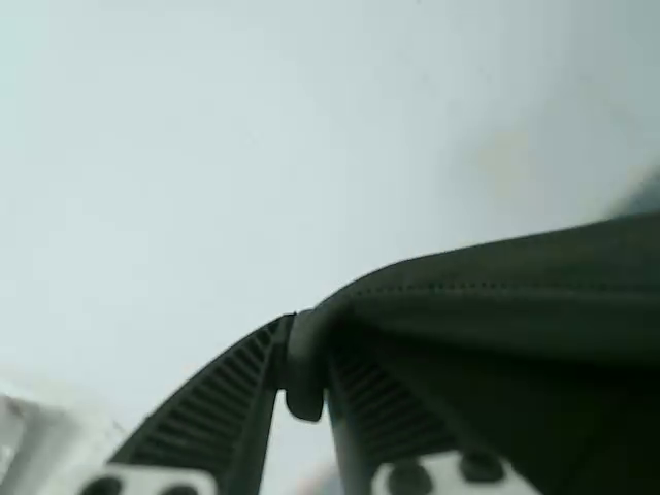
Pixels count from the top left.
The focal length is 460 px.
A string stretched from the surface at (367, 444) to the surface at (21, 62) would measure 277 mm.
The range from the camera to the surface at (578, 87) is 284 mm.
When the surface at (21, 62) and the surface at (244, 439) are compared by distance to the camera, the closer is the surface at (244, 439).
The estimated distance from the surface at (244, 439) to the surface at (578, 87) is 291 mm.
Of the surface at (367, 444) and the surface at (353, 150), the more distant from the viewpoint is the surface at (353, 150).
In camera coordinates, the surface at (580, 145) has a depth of 303 mm.
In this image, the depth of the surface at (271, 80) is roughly 270 mm.
